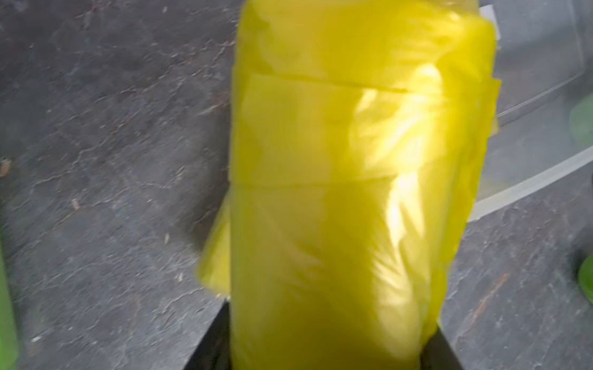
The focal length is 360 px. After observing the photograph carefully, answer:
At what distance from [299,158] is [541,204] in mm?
349

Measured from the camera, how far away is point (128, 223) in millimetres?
228

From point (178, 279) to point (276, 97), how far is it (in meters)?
0.205

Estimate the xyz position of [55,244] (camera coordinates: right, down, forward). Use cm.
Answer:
(-13.5, 2.9, 21.9)

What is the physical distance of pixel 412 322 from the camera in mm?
71

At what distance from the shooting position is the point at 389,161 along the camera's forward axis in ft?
0.197

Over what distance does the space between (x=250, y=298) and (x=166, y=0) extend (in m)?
0.210

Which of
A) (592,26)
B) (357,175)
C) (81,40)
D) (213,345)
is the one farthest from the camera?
(592,26)

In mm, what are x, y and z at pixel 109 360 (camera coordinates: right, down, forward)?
(-108, 93, 235)

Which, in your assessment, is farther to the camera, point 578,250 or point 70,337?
point 578,250

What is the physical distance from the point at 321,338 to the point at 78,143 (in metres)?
0.203

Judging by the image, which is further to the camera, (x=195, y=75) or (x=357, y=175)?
(x=195, y=75)

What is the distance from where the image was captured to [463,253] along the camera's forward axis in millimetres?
304

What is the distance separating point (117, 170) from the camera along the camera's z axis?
223 millimetres

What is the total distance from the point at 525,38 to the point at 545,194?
0.137 metres

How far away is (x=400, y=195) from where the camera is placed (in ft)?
0.203

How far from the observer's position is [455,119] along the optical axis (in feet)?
0.199

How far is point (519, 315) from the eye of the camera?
1.073 ft

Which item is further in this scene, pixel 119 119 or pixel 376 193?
pixel 119 119

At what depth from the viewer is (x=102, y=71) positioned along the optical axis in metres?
0.214

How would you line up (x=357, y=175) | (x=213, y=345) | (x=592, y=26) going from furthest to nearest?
(x=592, y=26) > (x=213, y=345) > (x=357, y=175)

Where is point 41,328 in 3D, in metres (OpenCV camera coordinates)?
(-0.141, 0.072, 0.223)

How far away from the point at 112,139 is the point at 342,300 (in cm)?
19.9
